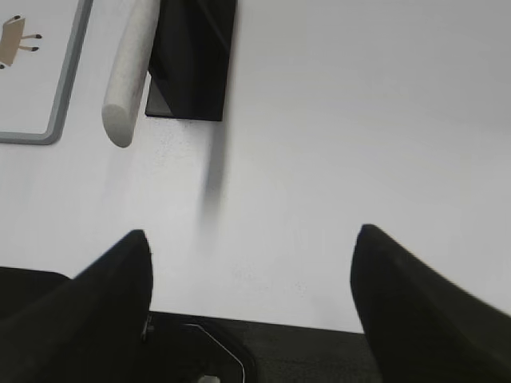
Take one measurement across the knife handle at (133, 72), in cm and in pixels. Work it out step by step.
Actual size ≈ 2.0 cm
Endpoints: (113, 67), (145, 75)
Apparent size = √((145 − 113)² + (75 − 67)²) = 33 px
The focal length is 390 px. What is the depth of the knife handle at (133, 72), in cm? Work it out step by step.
Depth = focal length × actual size ÷ apparent size = 390 × 2.0 ÷ 33 = 23.6 cm
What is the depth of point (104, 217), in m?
0.37
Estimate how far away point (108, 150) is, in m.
0.39
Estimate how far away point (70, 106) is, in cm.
40.7
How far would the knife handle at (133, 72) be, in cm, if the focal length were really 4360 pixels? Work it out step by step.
Depth = focal length × actual size ÷ apparent size = 4360 × 2.0 ÷ 33 = 264.2 cm
